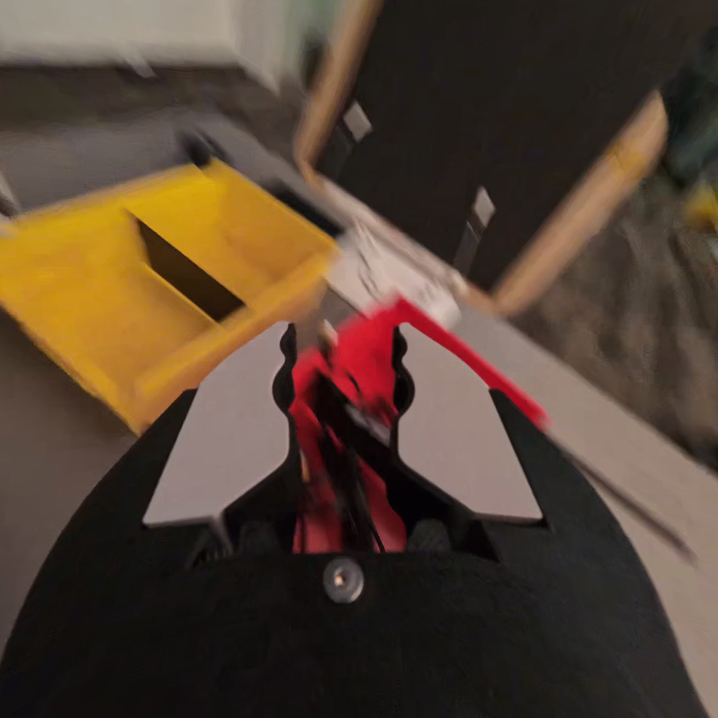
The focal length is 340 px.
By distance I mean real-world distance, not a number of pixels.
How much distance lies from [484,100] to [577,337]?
1.94m

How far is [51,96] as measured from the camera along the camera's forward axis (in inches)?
70.28

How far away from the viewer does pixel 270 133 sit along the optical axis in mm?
2278

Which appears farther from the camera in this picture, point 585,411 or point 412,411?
point 585,411

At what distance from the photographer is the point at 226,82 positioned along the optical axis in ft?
8.41

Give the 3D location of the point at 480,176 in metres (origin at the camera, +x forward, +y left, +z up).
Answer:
(0.355, -0.129, 0.195)

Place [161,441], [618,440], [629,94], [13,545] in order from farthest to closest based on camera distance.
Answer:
1. [618,440]
2. [629,94]
3. [13,545]
4. [161,441]

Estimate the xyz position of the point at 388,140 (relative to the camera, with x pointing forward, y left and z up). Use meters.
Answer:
(0.379, -0.034, 0.253)

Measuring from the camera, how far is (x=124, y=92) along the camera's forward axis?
203.4 cm

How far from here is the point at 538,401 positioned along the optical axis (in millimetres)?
522

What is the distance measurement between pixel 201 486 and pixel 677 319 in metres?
3.27

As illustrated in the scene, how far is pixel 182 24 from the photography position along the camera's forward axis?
7.758 feet

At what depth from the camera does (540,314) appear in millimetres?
1969

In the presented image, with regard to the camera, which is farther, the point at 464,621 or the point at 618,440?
the point at 618,440

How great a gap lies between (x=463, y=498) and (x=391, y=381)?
0.39 metres

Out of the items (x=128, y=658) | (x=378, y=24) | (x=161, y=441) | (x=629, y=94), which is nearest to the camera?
(x=128, y=658)

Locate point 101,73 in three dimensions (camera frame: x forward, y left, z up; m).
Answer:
(2.086, 1.696, 1.882)

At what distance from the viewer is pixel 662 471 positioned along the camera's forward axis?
0.52 meters

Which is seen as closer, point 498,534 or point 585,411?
point 498,534

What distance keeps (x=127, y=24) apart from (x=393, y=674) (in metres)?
3.47

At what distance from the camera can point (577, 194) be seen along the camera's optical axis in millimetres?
328

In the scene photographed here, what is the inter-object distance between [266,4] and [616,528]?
12.161 feet

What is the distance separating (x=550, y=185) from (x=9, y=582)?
56.6cm
